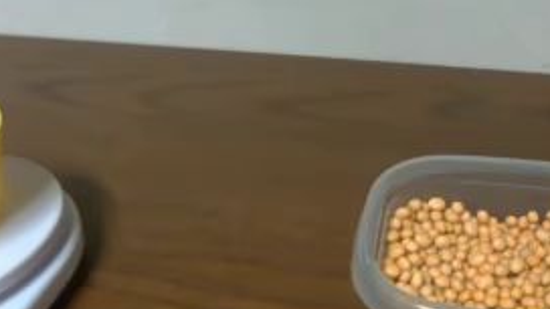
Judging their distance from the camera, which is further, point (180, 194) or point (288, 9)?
point (288, 9)

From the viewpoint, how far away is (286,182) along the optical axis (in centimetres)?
45.4

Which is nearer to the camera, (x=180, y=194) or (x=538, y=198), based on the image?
(x=538, y=198)

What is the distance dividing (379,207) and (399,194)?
0.84 inches

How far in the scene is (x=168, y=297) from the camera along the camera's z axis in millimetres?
367

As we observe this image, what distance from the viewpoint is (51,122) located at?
556 millimetres

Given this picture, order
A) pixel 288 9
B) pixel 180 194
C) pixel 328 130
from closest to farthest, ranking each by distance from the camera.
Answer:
pixel 180 194 → pixel 328 130 → pixel 288 9

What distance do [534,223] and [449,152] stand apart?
6.45 inches

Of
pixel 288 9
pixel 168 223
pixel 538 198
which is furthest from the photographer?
pixel 288 9

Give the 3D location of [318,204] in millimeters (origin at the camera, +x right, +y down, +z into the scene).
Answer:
(29, 33, 427)

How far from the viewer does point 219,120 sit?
1.764ft

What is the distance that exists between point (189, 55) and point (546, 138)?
1.148 feet

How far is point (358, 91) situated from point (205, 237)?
0.724 feet

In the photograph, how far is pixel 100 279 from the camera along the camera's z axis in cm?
38.4

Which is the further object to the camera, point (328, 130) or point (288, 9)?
point (288, 9)

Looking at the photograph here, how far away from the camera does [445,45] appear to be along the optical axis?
0.593 meters

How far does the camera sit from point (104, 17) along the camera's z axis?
661 millimetres

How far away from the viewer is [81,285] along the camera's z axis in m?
0.382

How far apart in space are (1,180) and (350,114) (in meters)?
0.265

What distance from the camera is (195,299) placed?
1.190ft

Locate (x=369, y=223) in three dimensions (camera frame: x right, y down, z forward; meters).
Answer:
(0.042, 0.031, 0.290)

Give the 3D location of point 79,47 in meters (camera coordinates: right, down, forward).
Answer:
(-0.186, -0.105, 0.695)

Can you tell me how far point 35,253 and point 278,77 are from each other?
30.4 cm
